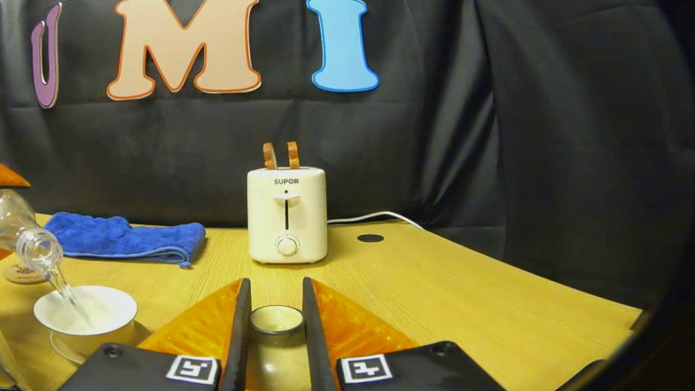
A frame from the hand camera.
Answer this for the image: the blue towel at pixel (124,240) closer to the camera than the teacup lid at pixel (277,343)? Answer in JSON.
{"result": false}
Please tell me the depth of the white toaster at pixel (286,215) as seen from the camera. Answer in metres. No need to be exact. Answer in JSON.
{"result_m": 0.44}
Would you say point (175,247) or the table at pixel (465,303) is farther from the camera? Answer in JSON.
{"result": "point (175,247)"}
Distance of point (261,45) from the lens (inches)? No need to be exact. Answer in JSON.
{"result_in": 23}
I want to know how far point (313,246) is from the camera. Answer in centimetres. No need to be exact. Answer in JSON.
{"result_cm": 46}
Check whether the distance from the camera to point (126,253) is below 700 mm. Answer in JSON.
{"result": true}
